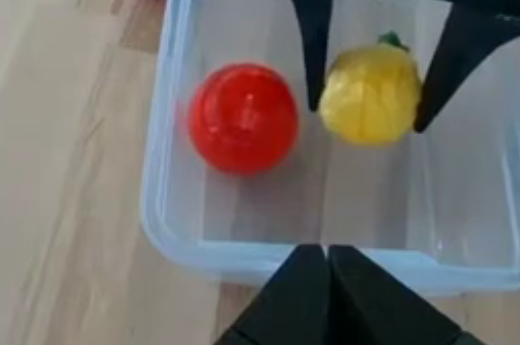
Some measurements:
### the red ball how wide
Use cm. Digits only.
5.6

